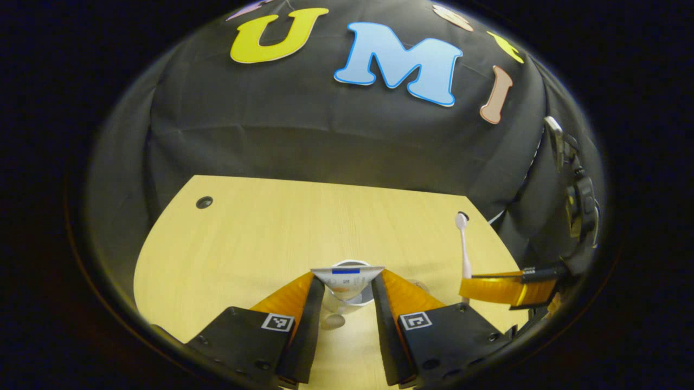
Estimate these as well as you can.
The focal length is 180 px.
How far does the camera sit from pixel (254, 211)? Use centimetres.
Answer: ~40.1 centimetres
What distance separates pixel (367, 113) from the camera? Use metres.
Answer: ~0.481 metres
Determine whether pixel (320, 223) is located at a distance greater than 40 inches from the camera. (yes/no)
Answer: No
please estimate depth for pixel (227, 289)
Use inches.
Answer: ~8.3 inches
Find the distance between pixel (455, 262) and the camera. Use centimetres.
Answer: ~36.1 centimetres
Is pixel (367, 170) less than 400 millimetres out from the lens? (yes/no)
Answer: No
